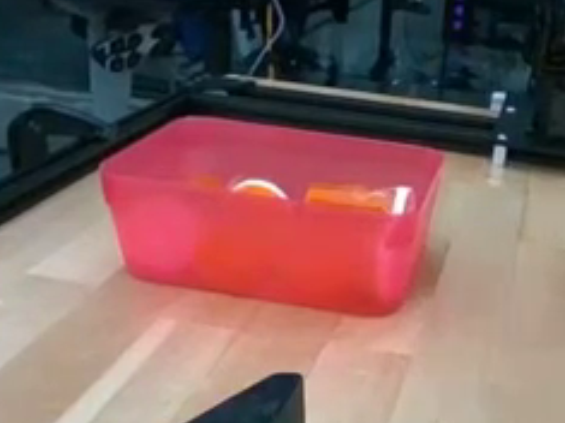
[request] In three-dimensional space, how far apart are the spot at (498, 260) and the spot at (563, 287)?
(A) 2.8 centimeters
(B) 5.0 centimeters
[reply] (B)
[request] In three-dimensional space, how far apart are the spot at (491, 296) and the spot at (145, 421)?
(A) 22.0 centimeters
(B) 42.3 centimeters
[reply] (A)
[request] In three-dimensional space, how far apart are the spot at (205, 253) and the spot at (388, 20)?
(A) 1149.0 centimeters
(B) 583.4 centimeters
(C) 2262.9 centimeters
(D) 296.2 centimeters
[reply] (D)
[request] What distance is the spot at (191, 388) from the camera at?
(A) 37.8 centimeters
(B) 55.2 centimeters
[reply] (A)
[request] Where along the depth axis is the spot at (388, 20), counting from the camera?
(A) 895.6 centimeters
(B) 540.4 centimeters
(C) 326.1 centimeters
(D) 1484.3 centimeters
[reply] (C)
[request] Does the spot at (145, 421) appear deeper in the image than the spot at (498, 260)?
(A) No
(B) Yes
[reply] (A)
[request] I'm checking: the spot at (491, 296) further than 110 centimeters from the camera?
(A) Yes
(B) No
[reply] (B)
